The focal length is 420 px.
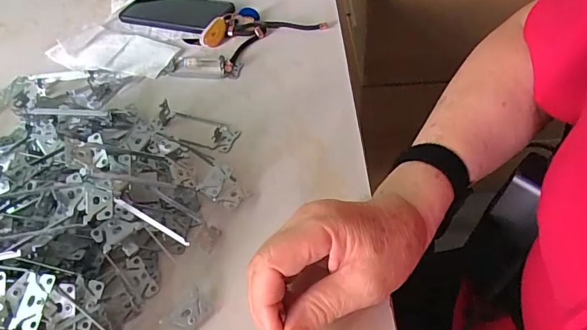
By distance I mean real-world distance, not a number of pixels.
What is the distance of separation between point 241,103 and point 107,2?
353 mm

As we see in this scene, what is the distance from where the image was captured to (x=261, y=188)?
388 millimetres

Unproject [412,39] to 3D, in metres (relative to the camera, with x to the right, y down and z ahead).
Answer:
(0.234, -0.248, 0.830)

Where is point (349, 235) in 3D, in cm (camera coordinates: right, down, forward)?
(3.5, 4.4, 26.6)

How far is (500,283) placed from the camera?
351mm

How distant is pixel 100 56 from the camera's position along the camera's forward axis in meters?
0.549

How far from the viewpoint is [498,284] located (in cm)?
35.2

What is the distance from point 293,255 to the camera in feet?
0.834

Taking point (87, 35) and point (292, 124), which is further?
point (87, 35)

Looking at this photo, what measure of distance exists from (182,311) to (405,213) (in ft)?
0.577

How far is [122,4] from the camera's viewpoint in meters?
0.640

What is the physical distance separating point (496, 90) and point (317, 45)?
9.86 inches

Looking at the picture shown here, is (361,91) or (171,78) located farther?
(361,91)

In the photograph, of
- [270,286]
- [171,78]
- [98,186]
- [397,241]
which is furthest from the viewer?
[171,78]

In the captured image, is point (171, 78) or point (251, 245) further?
point (171, 78)

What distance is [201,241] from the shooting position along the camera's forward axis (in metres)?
0.340

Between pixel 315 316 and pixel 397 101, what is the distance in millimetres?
755

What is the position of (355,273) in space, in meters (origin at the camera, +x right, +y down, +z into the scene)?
(0.039, 0.068, 0.265)

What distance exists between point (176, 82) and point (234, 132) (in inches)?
4.70

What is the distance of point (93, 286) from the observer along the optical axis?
0.294 meters

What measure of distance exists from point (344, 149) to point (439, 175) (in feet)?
0.404

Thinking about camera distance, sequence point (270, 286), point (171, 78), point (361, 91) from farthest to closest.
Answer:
point (361, 91) > point (171, 78) > point (270, 286)

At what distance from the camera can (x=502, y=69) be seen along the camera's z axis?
0.346 meters
